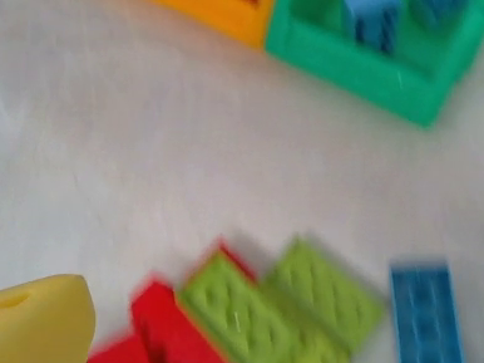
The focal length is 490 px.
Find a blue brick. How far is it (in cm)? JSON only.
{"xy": [424, 305], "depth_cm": 25.1}
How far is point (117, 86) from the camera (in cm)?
36.3
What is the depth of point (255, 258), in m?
0.292
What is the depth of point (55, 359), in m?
0.081
